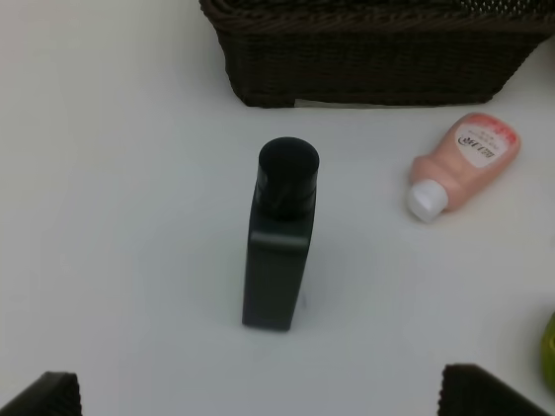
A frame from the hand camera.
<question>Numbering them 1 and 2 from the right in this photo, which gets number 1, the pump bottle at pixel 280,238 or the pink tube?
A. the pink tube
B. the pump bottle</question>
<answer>A. the pink tube</answer>
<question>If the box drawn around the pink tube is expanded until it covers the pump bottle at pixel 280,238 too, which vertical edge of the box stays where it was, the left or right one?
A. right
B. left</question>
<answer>A. right</answer>
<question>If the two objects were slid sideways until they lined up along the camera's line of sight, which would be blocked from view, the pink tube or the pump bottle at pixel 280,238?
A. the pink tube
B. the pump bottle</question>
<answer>A. the pink tube</answer>
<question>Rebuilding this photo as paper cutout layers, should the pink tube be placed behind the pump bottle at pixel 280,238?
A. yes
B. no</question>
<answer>A. yes</answer>
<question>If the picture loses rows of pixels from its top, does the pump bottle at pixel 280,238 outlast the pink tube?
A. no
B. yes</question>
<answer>B. yes</answer>
